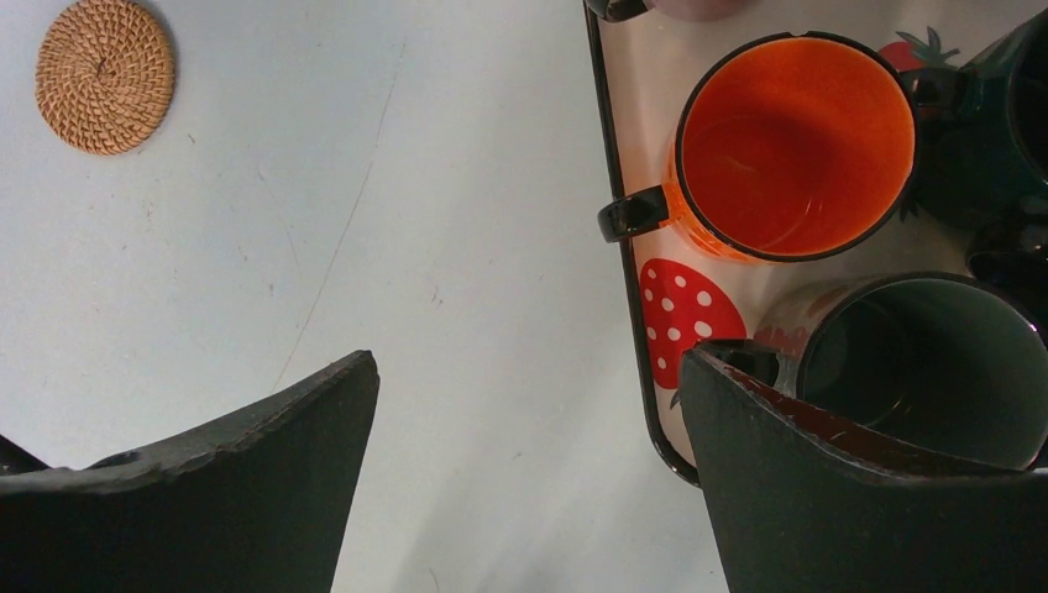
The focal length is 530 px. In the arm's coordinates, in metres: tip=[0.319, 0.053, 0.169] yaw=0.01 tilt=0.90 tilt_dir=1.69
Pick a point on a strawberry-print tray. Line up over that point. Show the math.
Strawberry-print tray: pixel (700, 297)
Where the gripper would land: (565, 332)
Error right in the picture ≈ 0.073 m
Error up in the picture ≈ 0.020 m
Picture right, in the arm's axes = (cos(yaw), sin(yaw)) = (cos(0.01), sin(0.01)) = (1.000, 0.010)
Picture up, in the arm's axes = (-sin(yaw), cos(yaw)) = (-0.010, 1.000)
Move = error right * picture right + error up * picture up = 0.073 * (1.000, 0.010) + 0.020 * (-0.010, 1.000) = (0.073, 0.021) m
Goal = tip + move = (0.319, 0.053) + (0.073, 0.021) = (0.392, 0.074) m
Length of the move = sqrt(0.073^2 + 0.021^2) = 0.076 m
Already lined up (within 0.02 m)? 0.076 >= 0.02, so no
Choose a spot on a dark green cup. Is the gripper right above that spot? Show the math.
Dark green cup: pixel (984, 99)
Where the gripper would land: (565, 332)
Error right in the picture ≈ 0.167 m
Error up in the picture ≈ 0.095 m
Picture right, in the arm's axes = (cos(yaw), sin(yaw)) = (cos(0.01), sin(0.01)) = (1.000, 0.010)
Picture up, in the arm's axes = (-sin(yaw), cos(yaw)) = (-0.010, 1.000)
Move = error right * picture right + error up * picture up = 0.167 * (1.000, 0.010) + 0.095 * (-0.010, 1.000) = (0.166, 0.097) m
Goal = tip + move = (0.319, 0.053) + (0.166, 0.097) = (0.485, 0.150) m
Length of the move = sqrt(0.166^2 + 0.097^2) = 0.192 m
Lined up (within 0.02 m)? 0.192 >= 0.02, so no
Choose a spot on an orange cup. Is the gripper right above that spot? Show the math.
Orange cup: pixel (795, 141)
Where the gripper would land: (565, 332)
Error right in the picture ≈ 0.118 m
Error up in the picture ≈ 0.100 m
Picture right, in the arm's axes = (cos(yaw), sin(yaw)) = (cos(0.01), sin(0.01)) = (1.000, 0.010)
Picture up, in the arm's axes = (-sin(yaw), cos(yaw)) = (-0.010, 1.000)
Move = error right * picture right + error up * picture up = 0.118 * (1.000, 0.010) + 0.100 * (-0.010, 1.000) = (0.117, 0.101) m
Goal = tip + move = (0.319, 0.053) + (0.117, 0.101) = (0.436, 0.154) m
Length of the move = sqrt(0.117^2 + 0.101^2) = 0.155 m
Lined up (within 0.02 m)? 0.155 >= 0.02, so no
